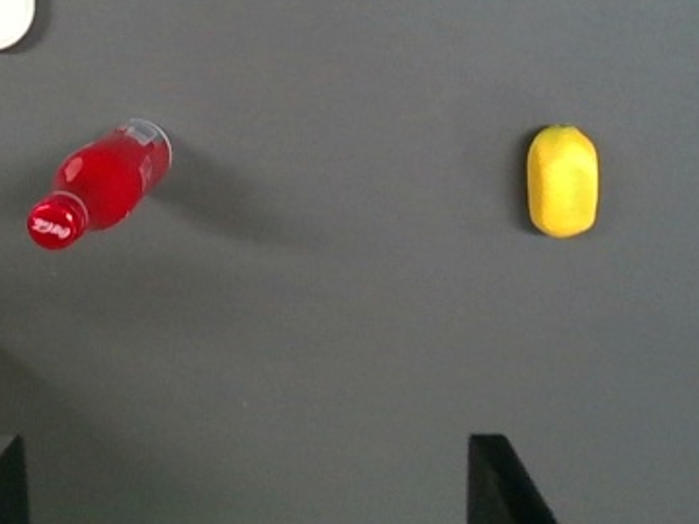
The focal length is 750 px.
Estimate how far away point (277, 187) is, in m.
0.577
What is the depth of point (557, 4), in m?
0.532
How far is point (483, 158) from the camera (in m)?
0.564
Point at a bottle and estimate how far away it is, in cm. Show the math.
Location: (102, 182)
Edge pixels: (76, 152), (121, 220)
Size in pixels = √((121 − 76)² + (220 − 152)²) = 82 px
Physical size ≈ 5.1 cm
Depth = focal length × physical size / size in pixels = 750 × 5.1 / 82 = 46.6 cm
